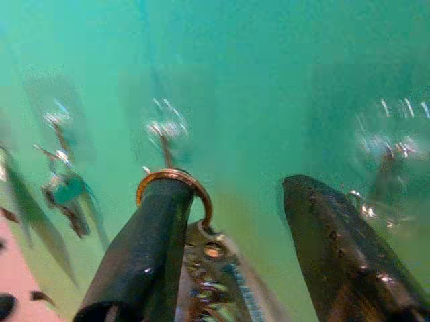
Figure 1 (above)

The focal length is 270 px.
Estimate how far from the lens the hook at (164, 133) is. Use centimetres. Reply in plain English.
Close to 13.6 centimetres.
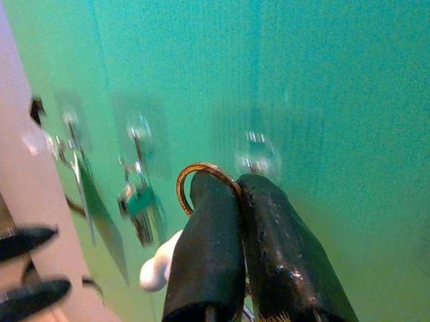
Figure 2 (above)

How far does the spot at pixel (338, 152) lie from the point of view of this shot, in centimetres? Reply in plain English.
It's 9.8 centimetres away.
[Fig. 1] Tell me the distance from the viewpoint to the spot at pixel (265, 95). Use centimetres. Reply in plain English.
The depth is 10.1 centimetres.
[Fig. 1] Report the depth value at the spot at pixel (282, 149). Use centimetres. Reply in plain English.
10.5 centimetres.
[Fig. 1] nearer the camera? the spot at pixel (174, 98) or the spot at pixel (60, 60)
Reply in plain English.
The closer one is the spot at pixel (174, 98).
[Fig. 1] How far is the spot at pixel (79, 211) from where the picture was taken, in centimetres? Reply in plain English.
Maybe 21.7 centimetres.
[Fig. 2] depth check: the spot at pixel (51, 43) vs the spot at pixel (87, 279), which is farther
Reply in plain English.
It's the spot at pixel (87, 279).
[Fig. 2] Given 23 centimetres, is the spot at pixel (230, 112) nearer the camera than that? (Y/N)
Y
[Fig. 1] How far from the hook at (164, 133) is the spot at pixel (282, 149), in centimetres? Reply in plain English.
Just about 6.0 centimetres.
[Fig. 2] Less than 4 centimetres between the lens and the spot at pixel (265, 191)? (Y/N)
N
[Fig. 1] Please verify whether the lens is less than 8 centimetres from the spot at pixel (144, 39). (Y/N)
N
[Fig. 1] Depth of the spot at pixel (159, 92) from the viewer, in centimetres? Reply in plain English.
Looks like 12.7 centimetres.
